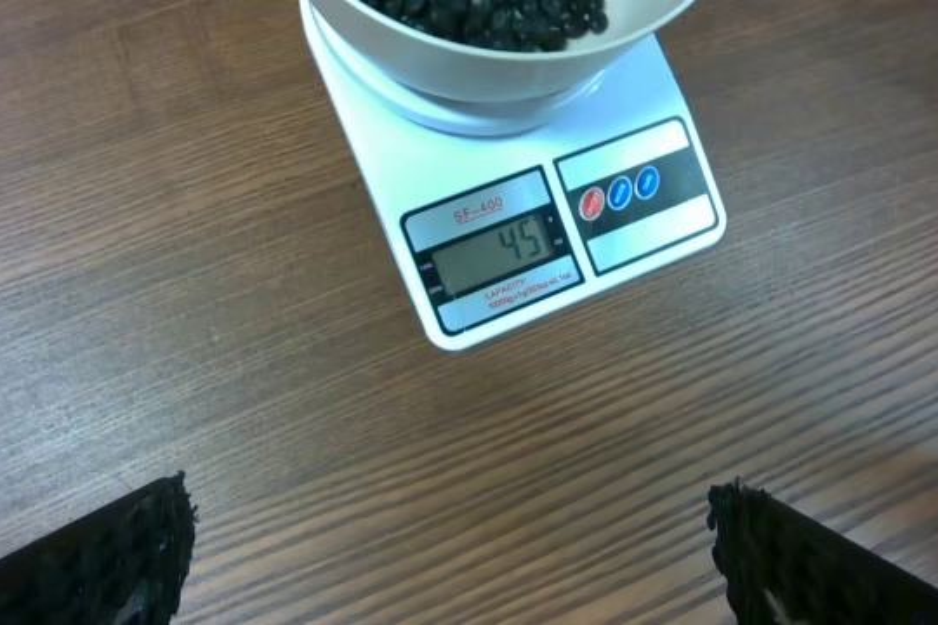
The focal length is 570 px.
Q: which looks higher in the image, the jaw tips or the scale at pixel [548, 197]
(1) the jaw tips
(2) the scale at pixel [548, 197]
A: 2
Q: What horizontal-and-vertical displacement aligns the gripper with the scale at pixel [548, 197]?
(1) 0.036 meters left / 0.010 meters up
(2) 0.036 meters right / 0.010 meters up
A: 2
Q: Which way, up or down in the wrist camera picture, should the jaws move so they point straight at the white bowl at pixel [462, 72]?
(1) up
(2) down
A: 1
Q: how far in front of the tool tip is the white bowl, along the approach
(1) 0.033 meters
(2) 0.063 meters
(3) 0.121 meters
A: 3
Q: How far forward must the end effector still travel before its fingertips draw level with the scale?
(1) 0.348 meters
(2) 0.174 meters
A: 2
